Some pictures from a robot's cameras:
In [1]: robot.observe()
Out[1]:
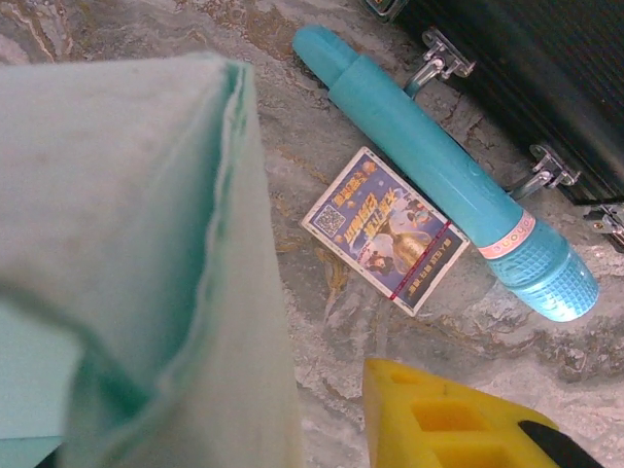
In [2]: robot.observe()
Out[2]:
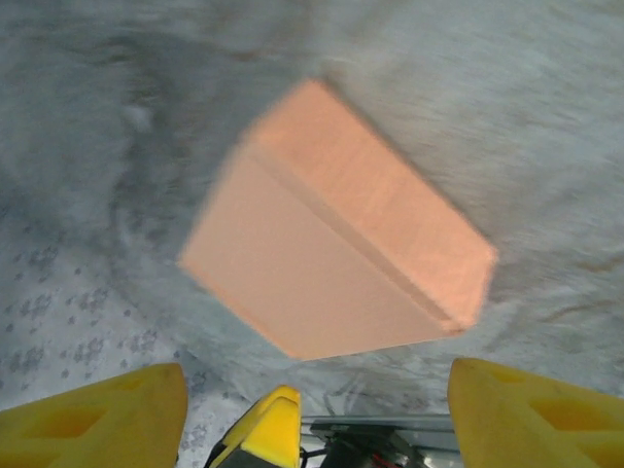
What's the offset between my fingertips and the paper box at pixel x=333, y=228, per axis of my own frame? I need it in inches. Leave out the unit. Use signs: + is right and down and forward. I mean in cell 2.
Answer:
[+0.2, -0.5, +2.1]
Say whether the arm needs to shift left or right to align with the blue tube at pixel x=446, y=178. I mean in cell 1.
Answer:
right
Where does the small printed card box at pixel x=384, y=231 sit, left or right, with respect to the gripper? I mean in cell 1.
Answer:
right
